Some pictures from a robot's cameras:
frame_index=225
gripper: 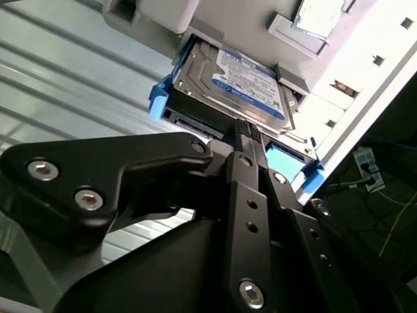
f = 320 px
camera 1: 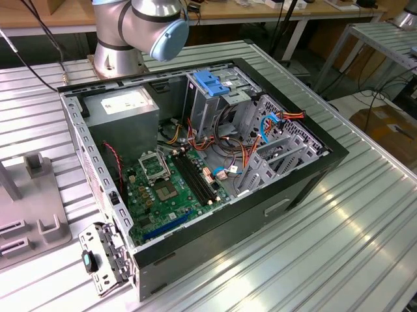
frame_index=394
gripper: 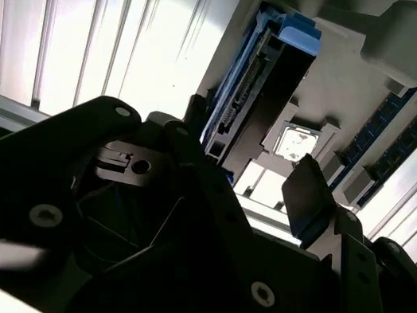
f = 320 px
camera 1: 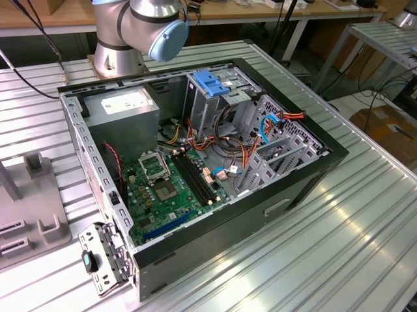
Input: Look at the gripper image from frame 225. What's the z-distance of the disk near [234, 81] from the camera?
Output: It's roughly 9.2 inches from the lens.
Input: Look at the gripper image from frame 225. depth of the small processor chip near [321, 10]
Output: Roughly 10.8 inches.
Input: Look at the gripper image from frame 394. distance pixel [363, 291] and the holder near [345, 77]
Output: It's about 9.4 inches.
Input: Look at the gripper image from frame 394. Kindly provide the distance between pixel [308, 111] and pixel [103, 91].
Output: Straight line: 7.7 inches.
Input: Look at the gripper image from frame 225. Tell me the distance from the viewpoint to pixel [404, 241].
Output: I'd say 58.3 inches.
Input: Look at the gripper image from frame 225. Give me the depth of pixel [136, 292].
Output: 2.4 inches, roughly.
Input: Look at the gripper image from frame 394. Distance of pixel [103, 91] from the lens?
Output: 12.2 inches from the camera.
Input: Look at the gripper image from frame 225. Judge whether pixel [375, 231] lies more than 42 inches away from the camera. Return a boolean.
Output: true
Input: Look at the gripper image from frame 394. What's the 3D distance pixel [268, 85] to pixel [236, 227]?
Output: Estimated: 3.1 inches.
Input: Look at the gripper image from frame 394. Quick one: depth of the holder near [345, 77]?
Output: Roughly 10.8 inches from the viewpoint.
